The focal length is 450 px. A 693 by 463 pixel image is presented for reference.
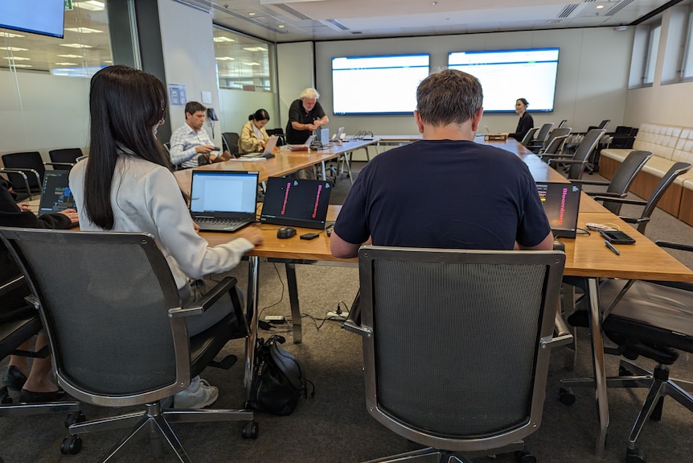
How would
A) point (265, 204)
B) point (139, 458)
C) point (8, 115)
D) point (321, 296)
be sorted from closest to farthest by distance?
1. point (139, 458)
2. point (265, 204)
3. point (321, 296)
4. point (8, 115)

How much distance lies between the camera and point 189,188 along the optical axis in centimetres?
292

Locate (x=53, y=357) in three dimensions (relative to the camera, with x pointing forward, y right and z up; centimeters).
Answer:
(136, -88, -37)

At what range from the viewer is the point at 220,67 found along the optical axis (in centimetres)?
823

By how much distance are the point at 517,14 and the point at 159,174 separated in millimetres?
7922

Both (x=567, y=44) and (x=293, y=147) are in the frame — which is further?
(x=567, y=44)

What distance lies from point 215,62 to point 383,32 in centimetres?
359

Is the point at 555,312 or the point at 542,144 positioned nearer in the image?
the point at 555,312

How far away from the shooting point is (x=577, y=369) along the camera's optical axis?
214cm

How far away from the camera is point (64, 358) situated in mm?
1360

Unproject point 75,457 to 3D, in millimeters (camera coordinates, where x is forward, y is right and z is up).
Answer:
(1642, -978, -817)

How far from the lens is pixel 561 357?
2.25m

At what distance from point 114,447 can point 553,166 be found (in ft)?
18.9

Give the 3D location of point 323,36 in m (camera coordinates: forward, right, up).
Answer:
(9.76, -0.49, 4.18)

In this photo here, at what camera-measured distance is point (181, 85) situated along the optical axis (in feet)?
21.7

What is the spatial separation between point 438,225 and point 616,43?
32.4ft

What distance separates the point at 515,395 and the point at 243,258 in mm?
1118

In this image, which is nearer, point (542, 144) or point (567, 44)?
point (542, 144)

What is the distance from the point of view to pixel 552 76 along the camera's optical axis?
362 inches

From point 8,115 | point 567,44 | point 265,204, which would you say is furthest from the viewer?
point 567,44

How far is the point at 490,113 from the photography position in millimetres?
9781

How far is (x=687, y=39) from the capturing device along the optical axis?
7.09 metres

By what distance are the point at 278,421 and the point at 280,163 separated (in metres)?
2.86
